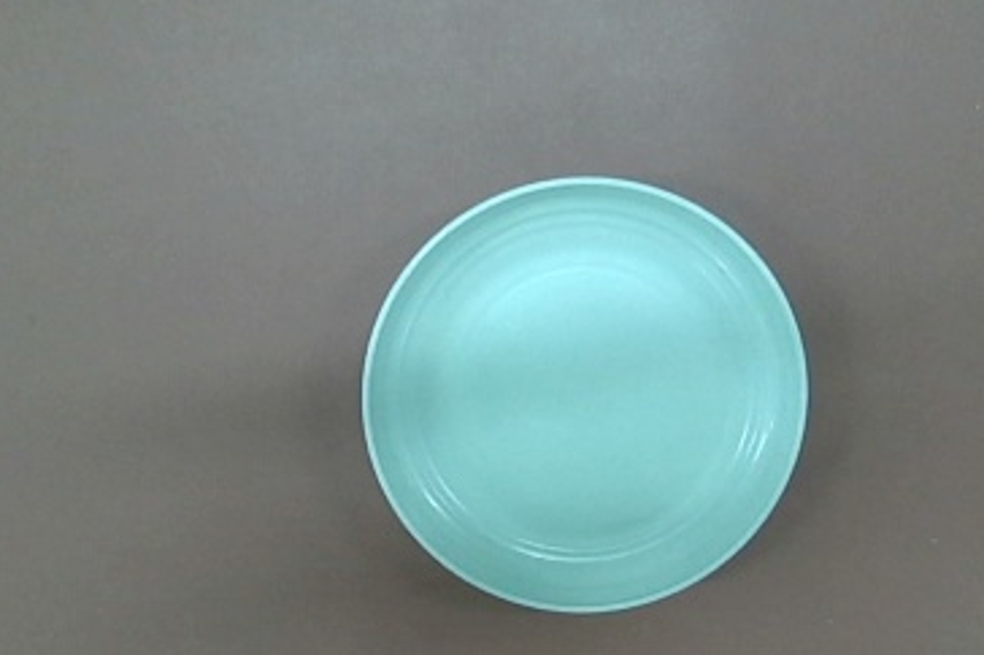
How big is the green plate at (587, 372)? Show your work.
Real size: about 19.7 cm
Edges: (363, 395), (806, 395)
Size in pixels = 806 - 363 = 443 px
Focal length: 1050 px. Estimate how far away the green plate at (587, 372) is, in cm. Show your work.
Distance from the camera = focal length * real size / size in pixels = 1050 * 19.7 / 443 = 46.7 cm
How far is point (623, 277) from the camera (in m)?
0.47
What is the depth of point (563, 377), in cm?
48.4
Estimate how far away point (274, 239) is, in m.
0.47
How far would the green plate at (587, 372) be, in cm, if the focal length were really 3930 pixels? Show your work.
Distance from the camera = focal length * real size / size in pixels = 3930 * 19.7 / 443 = 174.8 cm
